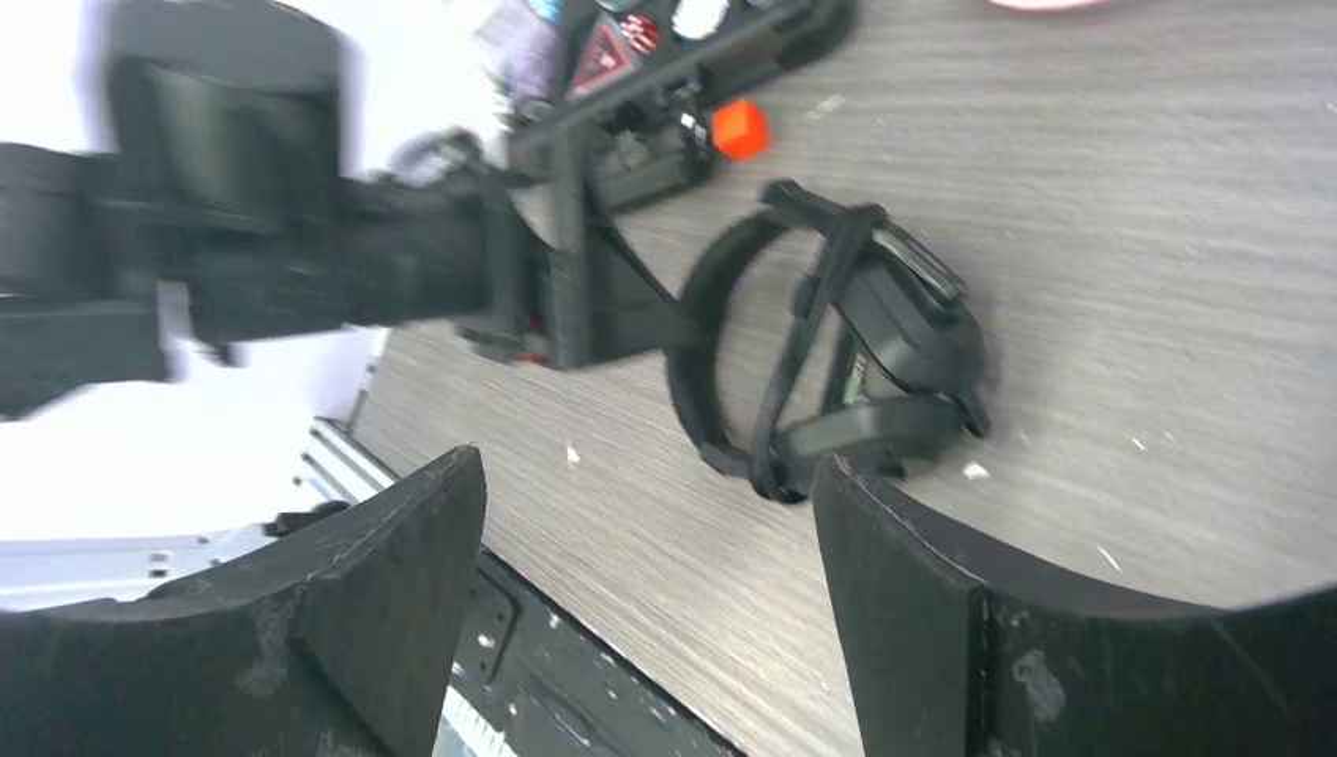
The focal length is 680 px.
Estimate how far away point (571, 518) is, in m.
0.496
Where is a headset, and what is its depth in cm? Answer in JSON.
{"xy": [907, 355], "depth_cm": 29.8}
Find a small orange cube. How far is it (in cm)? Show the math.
Position in the image: (740, 119)
Edge pixels: (733, 103), (746, 158)
Size in the image = √((746 − 733)² + (158 − 103)²) = 57 px
Physical size ≈ 3.6 cm
Depth = focal length × physical size ÷ size in the image = 680 × 3.6 ÷ 57 = 42.9 cm
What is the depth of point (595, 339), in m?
0.295
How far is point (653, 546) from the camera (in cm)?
44.5
